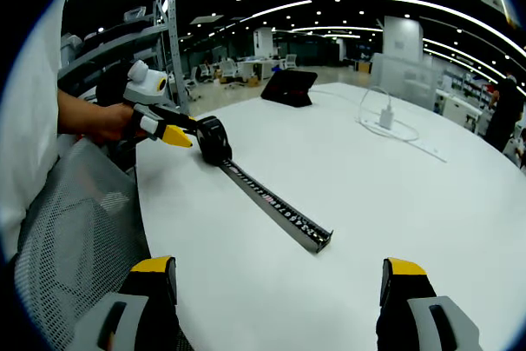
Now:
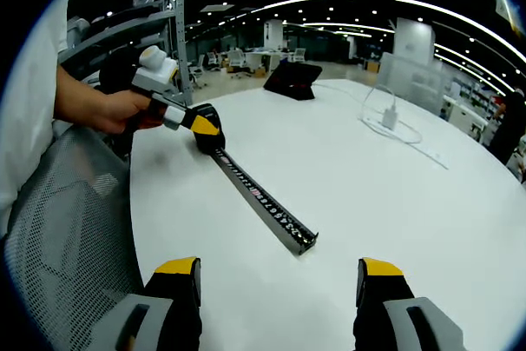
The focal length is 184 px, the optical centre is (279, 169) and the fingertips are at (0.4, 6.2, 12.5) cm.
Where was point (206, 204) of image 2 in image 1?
[220, 213]
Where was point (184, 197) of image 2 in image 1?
[195, 207]
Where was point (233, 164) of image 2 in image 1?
[243, 173]
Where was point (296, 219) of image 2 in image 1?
[310, 220]
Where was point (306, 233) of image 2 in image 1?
[321, 232]
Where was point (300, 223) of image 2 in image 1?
[315, 224]
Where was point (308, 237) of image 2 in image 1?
[324, 236]
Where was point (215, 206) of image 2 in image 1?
[229, 214]
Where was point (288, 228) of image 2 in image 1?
[304, 229]
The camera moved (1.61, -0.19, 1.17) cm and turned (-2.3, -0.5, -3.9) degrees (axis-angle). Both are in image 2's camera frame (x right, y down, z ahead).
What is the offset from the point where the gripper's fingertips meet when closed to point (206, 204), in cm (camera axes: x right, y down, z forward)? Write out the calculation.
Same point in image 1: (220, 213)
Lens distortion: too large to triangulate
Depth by eye ≈ 23.6 cm
Right of the camera ≈ -10.0 cm
Down from the camera ≈ 4.9 cm
From the fingertips = (right, down, depth) − fingertips = (-10.0, 4.9, 23.6) − (0.4, 6.2, 12.5) = (-10.4, -1.3, 11.1) cm
If I closed now, would that point be between the fingertips? no
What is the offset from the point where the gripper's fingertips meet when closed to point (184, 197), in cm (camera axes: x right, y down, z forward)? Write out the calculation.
Same point in image 1: (195, 207)
Lens distortion: too large to triangulate
Depth by eye ≈ 24.4 cm
Right of the camera ≈ -14.0 cm
Down from the camera ≈ 4.2 cm
From the fingertips = (right, down, depth) − fingertips = (-14.0, 4.2, 24.4) − (0.4, 6.2, 12.5) = (-14.4, -2.0, 11.9) cm
If I closed now, would that point be between the fingertips? no
